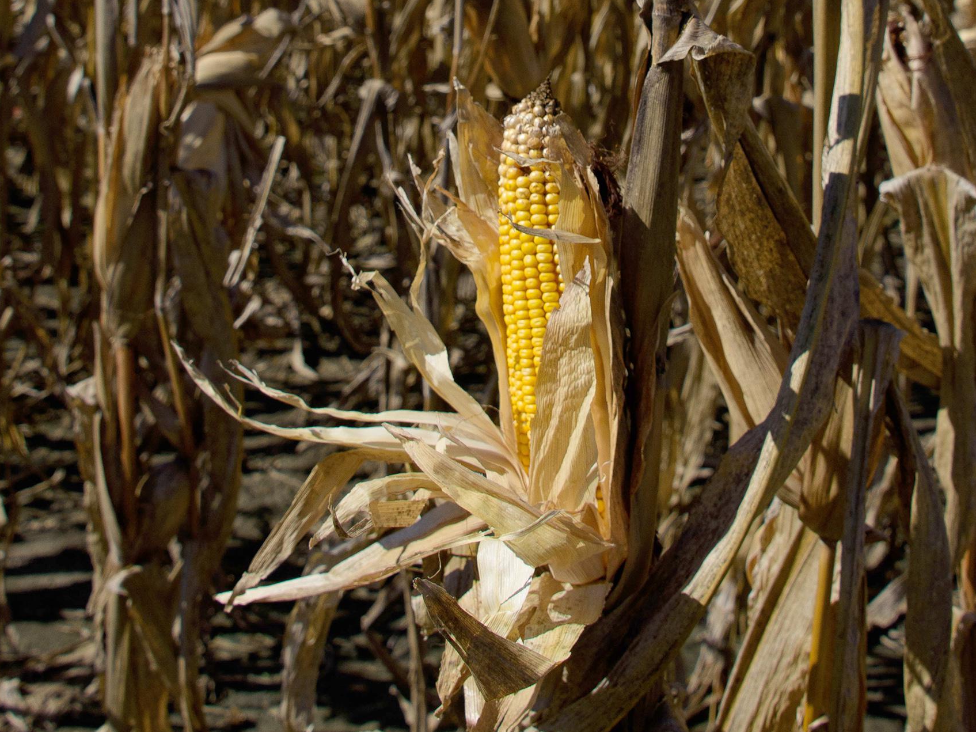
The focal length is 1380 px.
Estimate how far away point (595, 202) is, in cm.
57.5
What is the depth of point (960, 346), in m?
0.839
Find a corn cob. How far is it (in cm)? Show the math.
Position in the image: (526, 251)
Endpoints: (526, 466), (532, 91)
Apparent span = sqrt((532 - 526)^2 + (466 - 91)^2) = 375 px
True span ≈ 16.5 cm
Depth = focal length * true span / apparent span = 1380 * 16.5 / 375 = 60.7 cm
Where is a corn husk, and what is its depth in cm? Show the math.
Position in the image: (482, 456)
Endpoints: (443, 688), (564, 132)
Apparent span = sqrt((564 - 443)^2 + (688 - 132)^2) = 569 px
True span ≈ 25.1 cm
Depth = focal length * true span / apparent span = 1380 * 25.1 / 569 = 60.9 cm
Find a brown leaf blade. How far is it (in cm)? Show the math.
Position in the image: (483, 647)
Endpoints: (411, 583), (530, 686)
Apparent span = sqrt((530 - 411)^2 + (686 - 583)^2) = 157 px
True span ≈ 6.5 cm
Depth = focal length * true span / apparent span = 1380 * 6.5 / 157 = 57.1 cm
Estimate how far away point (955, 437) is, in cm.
84.7
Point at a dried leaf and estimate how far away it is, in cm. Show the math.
Position in the image: (375, 557)
Endpoints: (218, 601), (479, 521)
Apparent span = sqrt((479 - 218)^2 + (601 - 521)^2) = 273 px
True span ≈ 13.2 cm
Depth = focal length * true span / apparent span = 1380 * 13.2 / 273 = 66.7 cm
